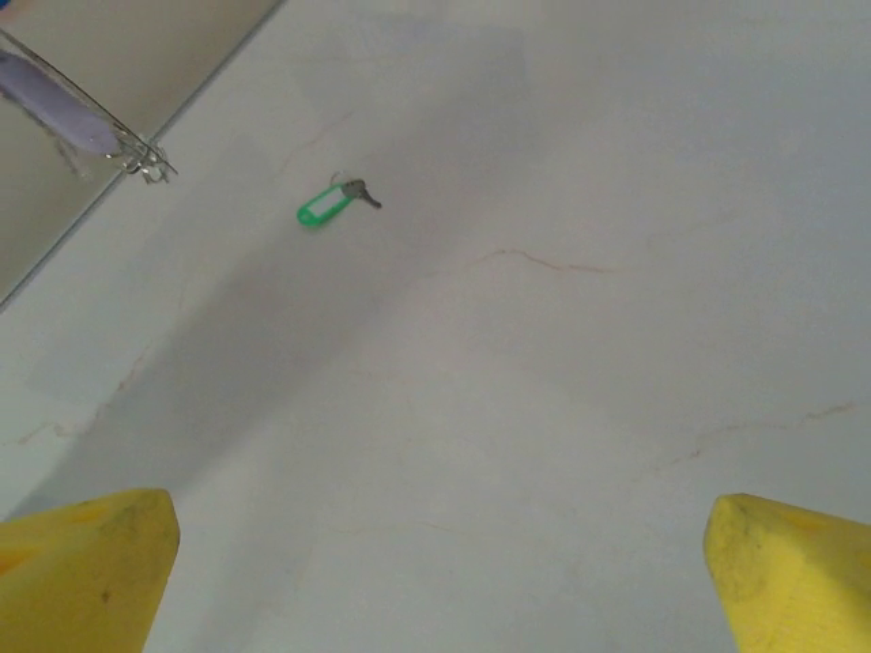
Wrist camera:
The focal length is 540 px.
### would 3 inches of forward travel leave the gripper short of the purple-headed key at [25, 85]
Yes.

### What's the spacing between the jaw tips and the silver key at [355, 189]? A rough figure will do.
From the end effector fingertips to the silver key at [355, 189] it is 13 inches.

### Is the purple-headed key at [25, 85] left or right of the gripper, and by how much? A rough figure will do.
The lateral move that lines the hand up with the purple-headed key at [25, 85] is 8 inches to the left.

